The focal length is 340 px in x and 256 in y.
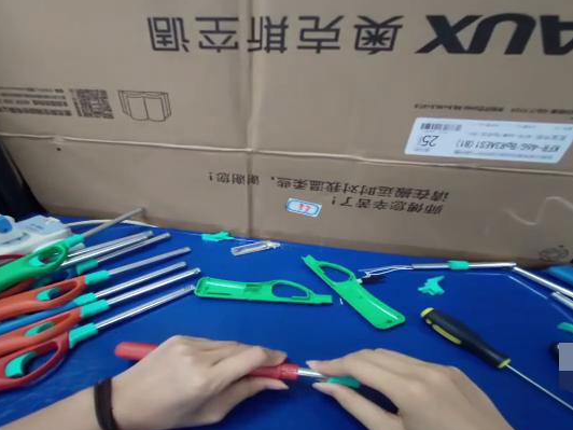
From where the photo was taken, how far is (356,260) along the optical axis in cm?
46.2

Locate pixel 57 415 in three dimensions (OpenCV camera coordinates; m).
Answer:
(-0.149, 0.173, 0.206)

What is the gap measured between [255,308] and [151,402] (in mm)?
160

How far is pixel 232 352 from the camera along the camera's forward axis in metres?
0.23

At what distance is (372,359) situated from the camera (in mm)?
230

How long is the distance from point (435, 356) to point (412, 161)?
0.26 metres

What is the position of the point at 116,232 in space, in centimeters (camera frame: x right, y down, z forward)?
(-24.8, 3.5, 48.2)

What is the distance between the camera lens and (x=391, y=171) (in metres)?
0.40

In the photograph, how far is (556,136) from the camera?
0.35 meters

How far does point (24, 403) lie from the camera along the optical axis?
0.24 metres

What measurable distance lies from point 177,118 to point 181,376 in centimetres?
34.2

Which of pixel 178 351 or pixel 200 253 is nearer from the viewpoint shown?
pixel 178 351

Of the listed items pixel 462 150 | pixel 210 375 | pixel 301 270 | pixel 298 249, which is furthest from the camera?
pixel 298 249

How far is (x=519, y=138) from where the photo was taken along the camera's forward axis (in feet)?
1.17

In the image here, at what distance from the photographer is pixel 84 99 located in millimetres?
398

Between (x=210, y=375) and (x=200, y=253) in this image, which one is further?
(x=200, y=253)

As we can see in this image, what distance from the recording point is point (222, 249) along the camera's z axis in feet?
1.52

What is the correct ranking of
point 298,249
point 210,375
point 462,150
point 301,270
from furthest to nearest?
1. point 298,249
2. point 301,270
3. point 462,150
4. point 210,375

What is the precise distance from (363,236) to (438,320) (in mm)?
170

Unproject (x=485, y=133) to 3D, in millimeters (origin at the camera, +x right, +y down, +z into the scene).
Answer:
(192, -103, 356)

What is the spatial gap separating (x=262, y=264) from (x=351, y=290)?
115 mm

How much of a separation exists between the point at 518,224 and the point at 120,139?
50.0 cm

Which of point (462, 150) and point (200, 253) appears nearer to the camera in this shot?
point (462, 150)
